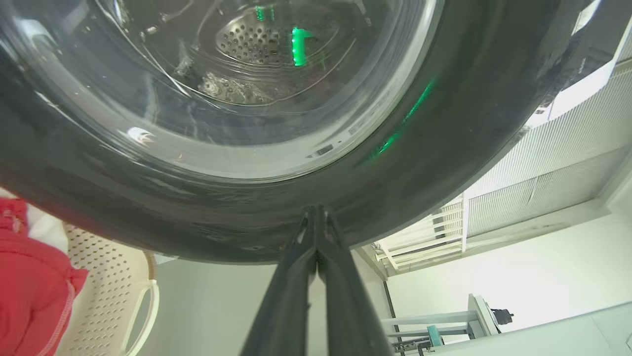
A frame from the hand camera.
the point at (x=135, y=266) distance from lens:
39.1 centimeters
the point at (x=99, y=275) to the point at (x=49, y=255) straight line:
11.2 centimeters
the point at (x=135, y=266) / the point at (x=123, y=286) distance:
4.4 centimeters
the point at (x=99, y=275) camera range:
39.2 centimeters
the point at (x=167, y=288) vs the point at (x=55, y=302) depth delta:
29.7 centimeters
